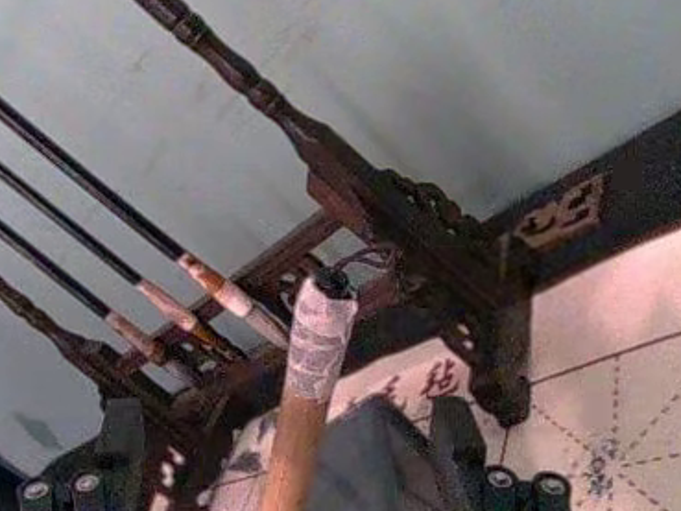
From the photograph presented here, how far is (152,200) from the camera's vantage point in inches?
20.88

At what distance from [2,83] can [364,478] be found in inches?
15.40

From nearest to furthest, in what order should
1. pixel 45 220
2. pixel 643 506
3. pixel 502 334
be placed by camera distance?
pixel 643 506 < pixel 502 334 < pixel 45 220

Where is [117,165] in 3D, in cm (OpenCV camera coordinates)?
(-16.3, -6.6, 51.4)

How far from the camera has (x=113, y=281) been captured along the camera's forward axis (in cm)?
60.1

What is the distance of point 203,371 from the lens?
440mm

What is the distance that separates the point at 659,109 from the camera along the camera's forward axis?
37.6 centimetres

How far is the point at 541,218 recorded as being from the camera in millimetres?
396

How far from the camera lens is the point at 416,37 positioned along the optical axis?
1.259 ft

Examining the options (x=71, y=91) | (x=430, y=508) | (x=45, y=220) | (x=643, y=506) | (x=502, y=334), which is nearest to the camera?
(x=643, y=506)

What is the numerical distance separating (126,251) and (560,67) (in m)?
0.354

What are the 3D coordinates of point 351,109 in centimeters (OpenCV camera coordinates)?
(0.6, -8.6, 42.7)

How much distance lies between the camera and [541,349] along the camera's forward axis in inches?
13.04

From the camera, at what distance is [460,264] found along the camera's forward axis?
332mm

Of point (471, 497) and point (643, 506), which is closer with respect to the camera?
point (471, 497)

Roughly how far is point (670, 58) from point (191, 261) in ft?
0.822

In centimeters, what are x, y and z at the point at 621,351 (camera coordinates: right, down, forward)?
(10.6, 3.6, 29.4)

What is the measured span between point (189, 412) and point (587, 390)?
10.28 inches

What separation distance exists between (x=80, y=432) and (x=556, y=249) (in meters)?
0.671

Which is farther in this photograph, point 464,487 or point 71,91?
point 71,91

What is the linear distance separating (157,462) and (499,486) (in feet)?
1.243

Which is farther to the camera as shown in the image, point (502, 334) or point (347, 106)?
point (347, 106)

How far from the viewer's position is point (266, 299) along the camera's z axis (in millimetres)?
380
